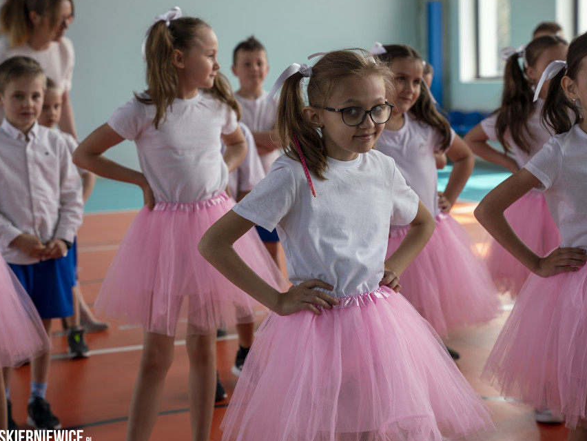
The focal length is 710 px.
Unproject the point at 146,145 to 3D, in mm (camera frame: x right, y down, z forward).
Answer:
(-484, -245, 2339)

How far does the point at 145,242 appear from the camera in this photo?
235 cm

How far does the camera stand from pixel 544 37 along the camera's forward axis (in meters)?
3.16

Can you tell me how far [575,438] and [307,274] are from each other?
89 cm

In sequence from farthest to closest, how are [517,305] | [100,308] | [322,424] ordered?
[100,308], [517,305], [322,424]

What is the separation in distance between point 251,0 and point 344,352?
999 centimetres

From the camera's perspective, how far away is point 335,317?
161 centimetres

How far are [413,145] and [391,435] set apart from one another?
1.46 meters

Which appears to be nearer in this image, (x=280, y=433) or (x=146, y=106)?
(x=280, y=433)

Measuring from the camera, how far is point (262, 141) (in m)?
3.79

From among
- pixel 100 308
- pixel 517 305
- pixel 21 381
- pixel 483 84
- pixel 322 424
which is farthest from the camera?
pixel 483 84

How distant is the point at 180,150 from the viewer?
7.63 feet

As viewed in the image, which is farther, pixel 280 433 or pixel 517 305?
pixel 517 305

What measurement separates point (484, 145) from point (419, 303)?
98 centimetres

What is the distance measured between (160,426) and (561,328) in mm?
1521

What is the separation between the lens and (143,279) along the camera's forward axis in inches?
90.8

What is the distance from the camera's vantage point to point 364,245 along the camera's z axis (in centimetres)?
168

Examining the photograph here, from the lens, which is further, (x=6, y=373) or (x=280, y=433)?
(x=6, y=373)

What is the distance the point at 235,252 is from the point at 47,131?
5.43 feet

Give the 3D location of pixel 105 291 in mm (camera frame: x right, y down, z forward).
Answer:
(-646, 244, 2447)

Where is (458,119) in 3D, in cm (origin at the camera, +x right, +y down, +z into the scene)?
(252, -153, 1086)

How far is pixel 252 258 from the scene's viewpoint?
238cm

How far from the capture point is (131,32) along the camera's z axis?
10.2 meters
